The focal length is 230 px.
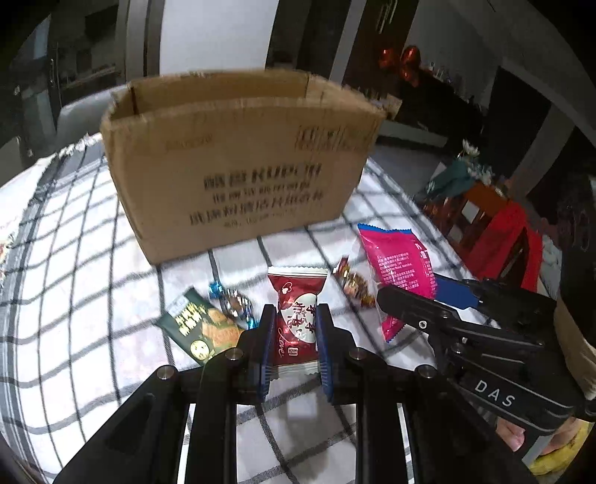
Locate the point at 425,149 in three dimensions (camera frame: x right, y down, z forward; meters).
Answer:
(1.935, -1.532, 2.742)

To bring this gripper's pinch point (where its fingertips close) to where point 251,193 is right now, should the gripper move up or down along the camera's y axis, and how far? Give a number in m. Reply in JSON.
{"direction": "up", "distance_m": 0.085}

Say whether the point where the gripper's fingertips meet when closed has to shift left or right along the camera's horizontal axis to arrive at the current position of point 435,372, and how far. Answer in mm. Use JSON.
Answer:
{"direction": "right", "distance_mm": 51}

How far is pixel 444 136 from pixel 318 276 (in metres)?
3.767

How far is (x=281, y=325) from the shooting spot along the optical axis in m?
0.114

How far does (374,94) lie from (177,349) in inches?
111.51

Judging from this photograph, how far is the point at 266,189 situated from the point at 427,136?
3249 mm

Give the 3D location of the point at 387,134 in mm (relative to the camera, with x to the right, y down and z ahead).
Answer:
(1053, -1355, 2211)

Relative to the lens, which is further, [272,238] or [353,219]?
[353,219]

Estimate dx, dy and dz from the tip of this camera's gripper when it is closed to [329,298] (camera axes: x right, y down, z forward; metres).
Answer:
(0.034, 0.010, 0.091)

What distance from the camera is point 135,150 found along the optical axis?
105 mm

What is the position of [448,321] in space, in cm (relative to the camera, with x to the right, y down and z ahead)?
(7.6, 3.4, 9.1)

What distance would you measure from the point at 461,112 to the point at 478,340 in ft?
13.355

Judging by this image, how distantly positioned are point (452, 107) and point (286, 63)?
2.525 meters

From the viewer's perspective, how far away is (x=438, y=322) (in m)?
0.096

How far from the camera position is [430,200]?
481 mm

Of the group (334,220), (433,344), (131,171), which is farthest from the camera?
(334,220)

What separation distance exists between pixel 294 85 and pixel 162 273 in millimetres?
279

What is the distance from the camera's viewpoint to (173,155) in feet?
0.406

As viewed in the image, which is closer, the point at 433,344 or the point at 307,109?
the point at 433,344

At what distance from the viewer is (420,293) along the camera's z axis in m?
0.133

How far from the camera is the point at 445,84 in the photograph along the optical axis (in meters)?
1.950

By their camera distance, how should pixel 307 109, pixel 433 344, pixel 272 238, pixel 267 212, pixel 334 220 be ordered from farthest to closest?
pixel 334 220, pixel 272 238, pixel 267 212, pixel 307 109, pixel 433 344

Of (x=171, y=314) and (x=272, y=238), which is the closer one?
(x=171, y=314)

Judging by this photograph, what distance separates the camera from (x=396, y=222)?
1.043 feet

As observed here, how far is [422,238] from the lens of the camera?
31.0 centimetres

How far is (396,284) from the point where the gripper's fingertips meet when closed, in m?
0.066
